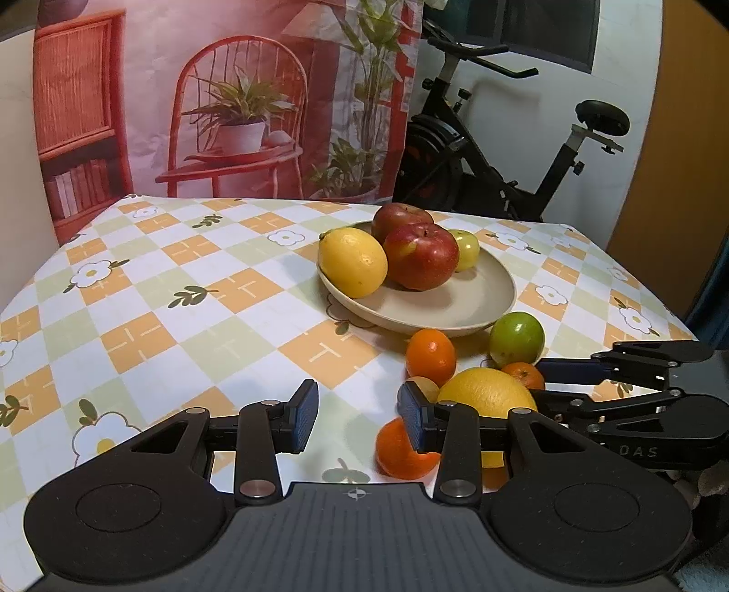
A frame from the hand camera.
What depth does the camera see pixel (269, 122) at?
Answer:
That's 823 mm.
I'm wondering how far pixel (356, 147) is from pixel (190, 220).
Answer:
Just about 857 mm.
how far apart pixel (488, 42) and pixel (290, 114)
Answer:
Best guess: 1172 mm.
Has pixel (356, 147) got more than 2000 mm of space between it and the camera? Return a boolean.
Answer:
False
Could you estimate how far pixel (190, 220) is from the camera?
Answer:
It's about 414 mm away.
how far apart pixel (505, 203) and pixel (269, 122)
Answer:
Looks like 842 mm.
